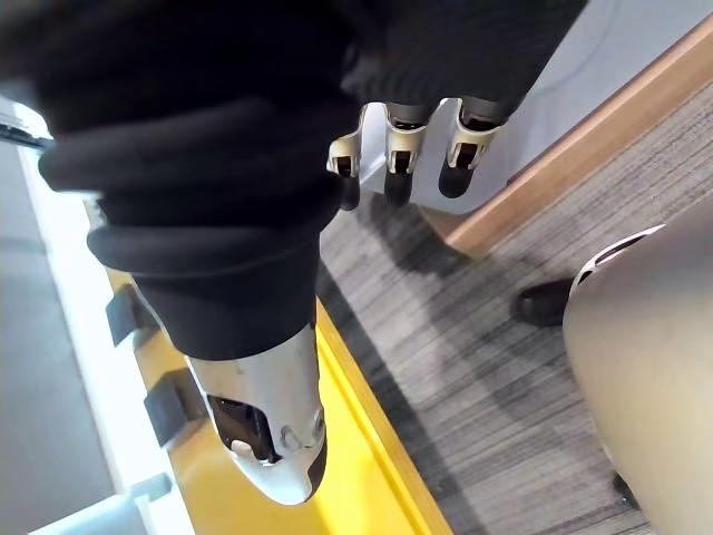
In this image, the depth of the spot at pixel <664, 293> is roughly 0.106 meters.
Seen from the camera, the spot at pixel <560, 288> lies at a depth of 0.521 meters.
From where the picture was taken, the spot at pixel <510, 473> is about 0.563 meters away.
In camera coordinates, the spot at pixel <440, 232> has a depth of 0.447 meters.
Along the camera's viewing axis, the spot at pixel <538, 514> is 0.540 meters out.
The estimated depth of the spot at pixel <427, 416> from the camera is 0.638 meters.
Relative to the camera, the spot at pixel <445, 397> sits at a depth of 0.621 meters.
As the crow flies, the spot at pixel <510, 473> to the spot at pixel <445, 397> is 0.153 meters.
